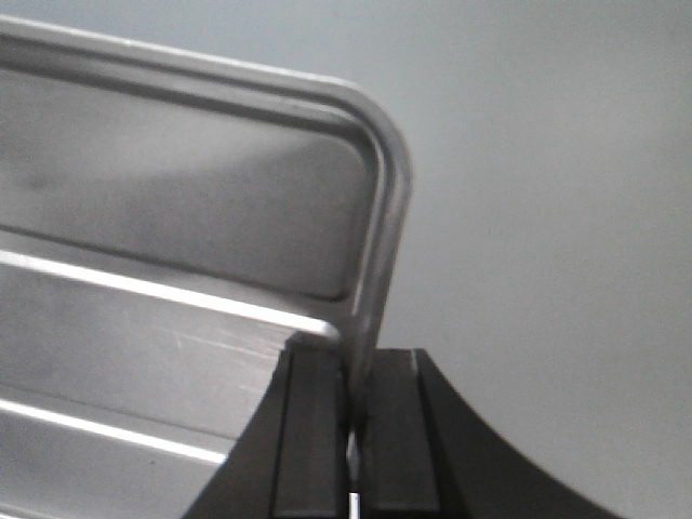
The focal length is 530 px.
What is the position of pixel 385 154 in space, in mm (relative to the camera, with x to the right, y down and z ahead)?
(8, -19, 113)

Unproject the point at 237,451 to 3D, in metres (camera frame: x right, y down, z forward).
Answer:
(-0.016, 0.032, 0.082)

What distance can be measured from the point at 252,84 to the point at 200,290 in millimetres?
52

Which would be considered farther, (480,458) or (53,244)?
(53,244)

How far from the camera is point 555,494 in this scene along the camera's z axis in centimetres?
6.8

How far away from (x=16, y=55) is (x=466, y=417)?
4.84 inches

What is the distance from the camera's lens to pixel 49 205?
0.133 m

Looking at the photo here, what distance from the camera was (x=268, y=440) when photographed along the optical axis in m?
0.085

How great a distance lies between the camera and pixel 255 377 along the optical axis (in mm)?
136

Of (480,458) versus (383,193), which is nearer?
(480,458)

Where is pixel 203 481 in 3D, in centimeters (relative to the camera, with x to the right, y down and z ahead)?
(-3.9, 6.7, 14.9)

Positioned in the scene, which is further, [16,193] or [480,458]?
[16,193]

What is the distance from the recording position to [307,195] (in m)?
0.122

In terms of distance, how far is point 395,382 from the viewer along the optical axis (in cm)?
10.0

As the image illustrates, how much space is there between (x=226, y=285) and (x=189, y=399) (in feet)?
0.120

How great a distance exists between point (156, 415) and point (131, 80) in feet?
0.289

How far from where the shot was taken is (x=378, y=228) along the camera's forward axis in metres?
0.119

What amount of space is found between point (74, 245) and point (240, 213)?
4.4 cm

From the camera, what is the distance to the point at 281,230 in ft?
0.411

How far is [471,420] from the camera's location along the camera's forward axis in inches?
3.43

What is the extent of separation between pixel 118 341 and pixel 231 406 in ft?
0.112
